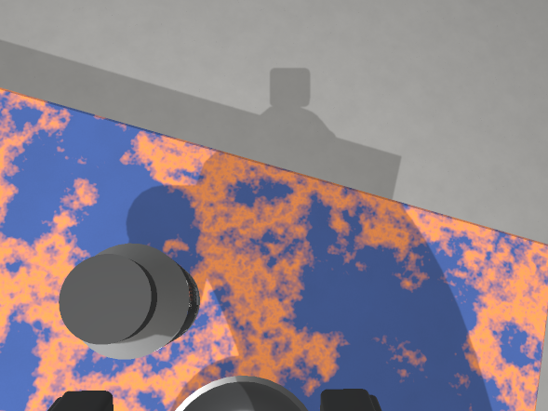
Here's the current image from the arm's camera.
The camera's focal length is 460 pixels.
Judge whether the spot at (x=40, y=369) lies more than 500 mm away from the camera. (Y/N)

N

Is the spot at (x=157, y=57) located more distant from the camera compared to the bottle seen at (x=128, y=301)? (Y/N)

Y

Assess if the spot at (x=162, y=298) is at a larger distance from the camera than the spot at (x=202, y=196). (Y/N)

N

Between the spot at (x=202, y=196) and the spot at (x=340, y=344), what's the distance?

123 mm

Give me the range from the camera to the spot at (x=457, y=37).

1312 mm

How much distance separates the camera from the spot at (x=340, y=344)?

274 mm

